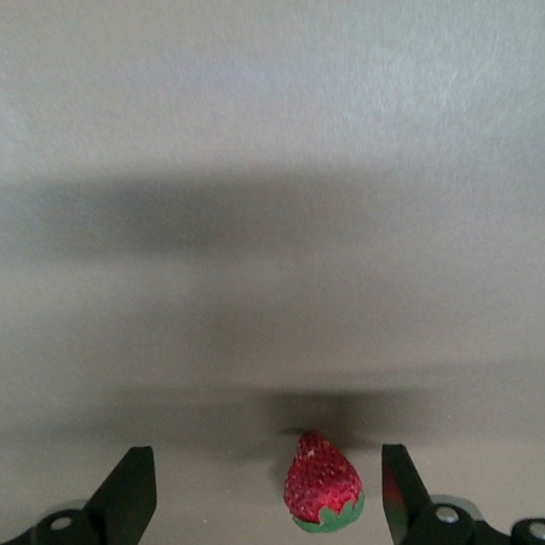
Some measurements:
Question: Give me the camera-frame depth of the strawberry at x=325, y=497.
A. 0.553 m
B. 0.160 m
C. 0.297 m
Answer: B

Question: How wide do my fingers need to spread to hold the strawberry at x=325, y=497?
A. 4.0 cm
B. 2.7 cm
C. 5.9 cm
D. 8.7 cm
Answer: B

